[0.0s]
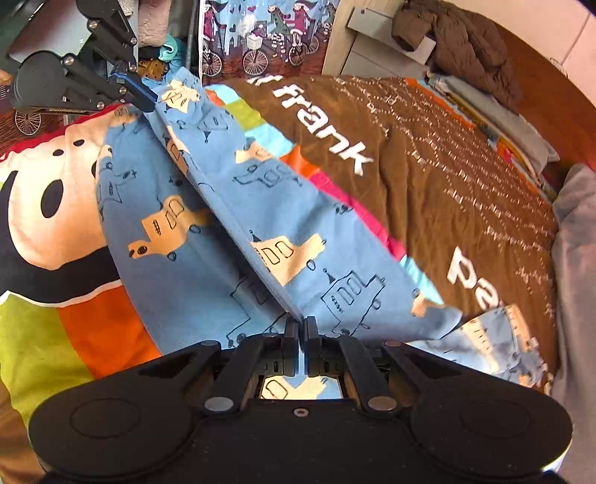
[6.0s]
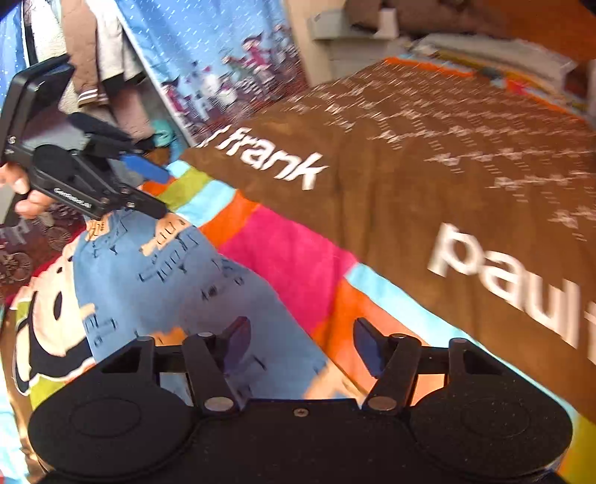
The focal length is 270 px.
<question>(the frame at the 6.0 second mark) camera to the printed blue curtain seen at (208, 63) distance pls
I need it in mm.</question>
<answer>Around 740 mm.</answer>
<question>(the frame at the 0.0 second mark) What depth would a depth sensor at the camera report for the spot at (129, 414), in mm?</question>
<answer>Around 46 mm.</answer>
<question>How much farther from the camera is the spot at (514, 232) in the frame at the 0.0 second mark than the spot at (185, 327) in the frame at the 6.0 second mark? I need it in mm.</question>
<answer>237 mm.</answer>
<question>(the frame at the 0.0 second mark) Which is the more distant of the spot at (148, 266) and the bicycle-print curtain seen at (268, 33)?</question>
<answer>The bicycle-print curtain seen at (268, 33).</answer>
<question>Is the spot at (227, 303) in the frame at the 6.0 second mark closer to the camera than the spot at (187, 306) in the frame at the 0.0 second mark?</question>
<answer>No.</answer>
